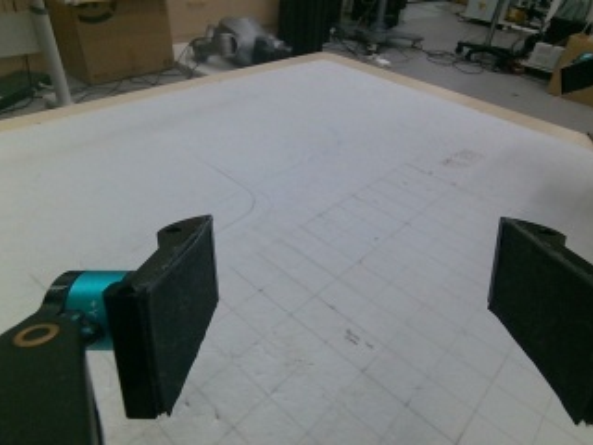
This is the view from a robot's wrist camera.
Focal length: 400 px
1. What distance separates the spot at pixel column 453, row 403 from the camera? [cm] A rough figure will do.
Roughly 18 centimeters
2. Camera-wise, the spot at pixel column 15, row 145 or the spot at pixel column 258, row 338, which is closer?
The spot at pixel column 258, row 338
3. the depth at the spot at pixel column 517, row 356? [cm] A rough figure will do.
Roughly 20 centimeters
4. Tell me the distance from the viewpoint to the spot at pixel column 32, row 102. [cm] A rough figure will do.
Roughly 192 centimeters
